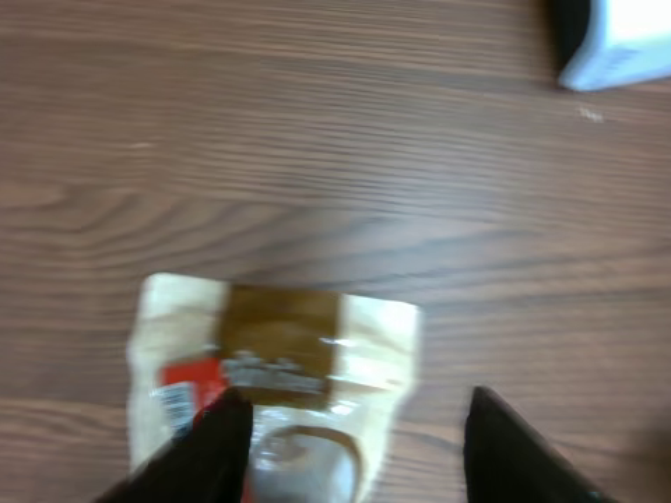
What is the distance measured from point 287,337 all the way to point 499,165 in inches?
6.34

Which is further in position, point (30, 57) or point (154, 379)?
point (30, 57)

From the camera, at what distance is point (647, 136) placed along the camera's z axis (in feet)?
0.89

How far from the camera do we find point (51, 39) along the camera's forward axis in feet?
0.89

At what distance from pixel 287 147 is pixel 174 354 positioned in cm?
13.3

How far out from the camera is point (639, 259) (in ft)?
0.88

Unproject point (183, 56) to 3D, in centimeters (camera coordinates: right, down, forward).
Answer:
(-9.0, -11.6, 27.1)

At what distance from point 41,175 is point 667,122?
0.38 meters

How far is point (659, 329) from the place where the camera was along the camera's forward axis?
26.7 cm

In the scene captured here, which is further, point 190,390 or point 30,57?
point 30,57

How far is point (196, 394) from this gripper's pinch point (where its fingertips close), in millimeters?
157

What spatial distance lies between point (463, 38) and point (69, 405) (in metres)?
0.32

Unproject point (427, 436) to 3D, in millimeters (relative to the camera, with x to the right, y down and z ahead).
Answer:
(54, 108, 262)

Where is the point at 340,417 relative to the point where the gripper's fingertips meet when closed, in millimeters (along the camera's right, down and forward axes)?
(0, 52, 141)

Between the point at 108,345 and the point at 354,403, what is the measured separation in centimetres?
14.3

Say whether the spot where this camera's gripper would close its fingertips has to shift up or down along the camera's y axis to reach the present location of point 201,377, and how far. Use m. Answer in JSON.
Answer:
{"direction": "down", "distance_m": 0.030}

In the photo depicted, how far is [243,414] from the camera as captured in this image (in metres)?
0.09

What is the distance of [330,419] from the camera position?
9.26 inches

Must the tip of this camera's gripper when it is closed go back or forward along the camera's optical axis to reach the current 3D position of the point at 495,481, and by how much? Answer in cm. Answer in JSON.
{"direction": "back", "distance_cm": 3.0}

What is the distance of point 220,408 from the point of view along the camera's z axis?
0.278ft

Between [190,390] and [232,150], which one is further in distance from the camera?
[232,150]

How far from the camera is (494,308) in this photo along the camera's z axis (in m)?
0.27

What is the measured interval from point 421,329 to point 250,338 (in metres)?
0.10

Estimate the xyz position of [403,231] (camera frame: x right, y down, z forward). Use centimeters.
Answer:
(4.0, -1.2, 26.8)

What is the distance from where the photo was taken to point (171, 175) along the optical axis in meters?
0.27
